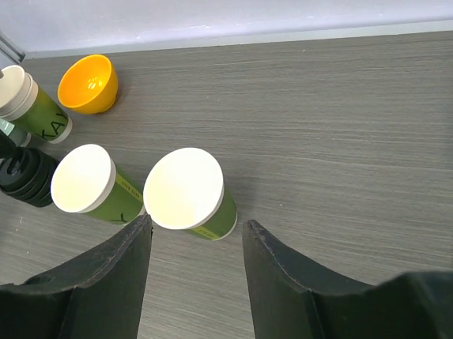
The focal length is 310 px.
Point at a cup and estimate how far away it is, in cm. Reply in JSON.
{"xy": [90, 186], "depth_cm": 36.6}
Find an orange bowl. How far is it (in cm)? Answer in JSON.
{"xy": [88, 84], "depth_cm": 56.9}
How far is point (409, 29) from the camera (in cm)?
41.3
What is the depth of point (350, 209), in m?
0.353
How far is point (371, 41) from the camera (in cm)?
42.5
